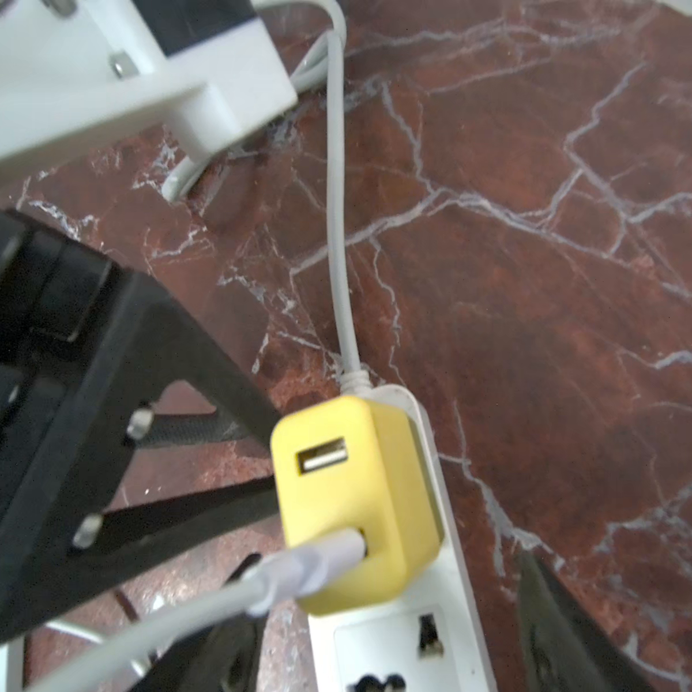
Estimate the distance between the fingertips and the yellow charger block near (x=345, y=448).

approximately 33mm

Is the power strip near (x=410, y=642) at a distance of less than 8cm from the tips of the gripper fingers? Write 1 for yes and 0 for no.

1

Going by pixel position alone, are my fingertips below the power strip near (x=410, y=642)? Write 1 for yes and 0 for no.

0

